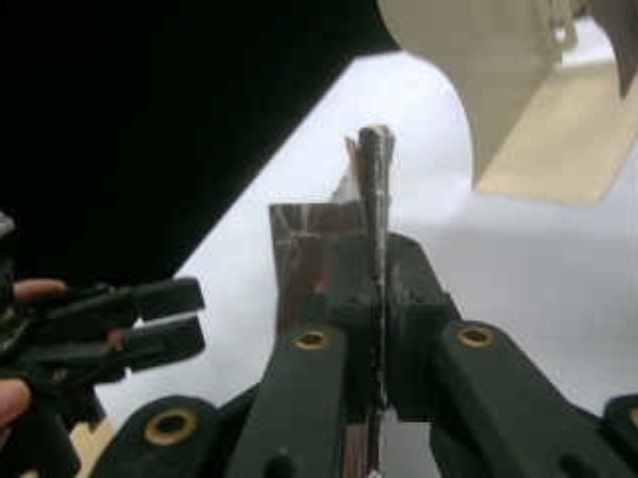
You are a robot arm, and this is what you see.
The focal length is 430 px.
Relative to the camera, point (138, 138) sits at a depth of 114.5 cm.
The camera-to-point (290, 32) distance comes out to 136.9 cm.
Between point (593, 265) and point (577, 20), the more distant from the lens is point (577, 20).
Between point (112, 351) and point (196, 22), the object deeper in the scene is point (196, 22).
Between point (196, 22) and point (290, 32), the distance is 31.1 cm.
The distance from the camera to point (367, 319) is 7.7 cm.
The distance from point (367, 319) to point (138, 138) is 120.3 cm.
